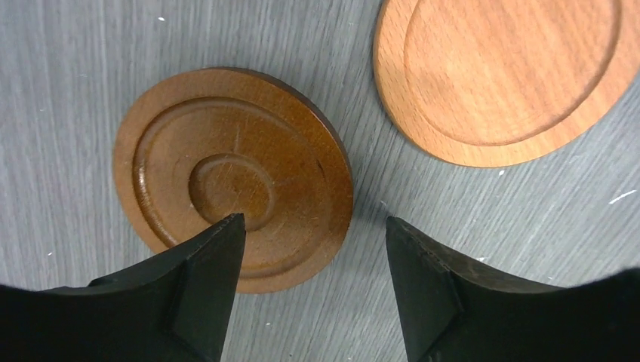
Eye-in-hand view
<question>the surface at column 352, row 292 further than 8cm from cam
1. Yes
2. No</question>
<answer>1. Yes</answer>
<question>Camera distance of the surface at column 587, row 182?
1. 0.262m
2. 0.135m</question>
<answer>2. 0.135m</answer>
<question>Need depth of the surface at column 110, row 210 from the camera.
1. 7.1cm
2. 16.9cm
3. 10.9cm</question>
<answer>2. 16.9cm</answer>
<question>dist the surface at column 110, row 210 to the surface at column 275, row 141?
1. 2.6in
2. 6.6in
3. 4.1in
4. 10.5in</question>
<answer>3. 4.1in</answer>
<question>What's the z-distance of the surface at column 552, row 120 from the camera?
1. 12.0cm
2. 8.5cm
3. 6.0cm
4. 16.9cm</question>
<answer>1. 12.0cm</answer>
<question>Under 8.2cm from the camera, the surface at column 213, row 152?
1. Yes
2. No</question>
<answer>2. No</answer>
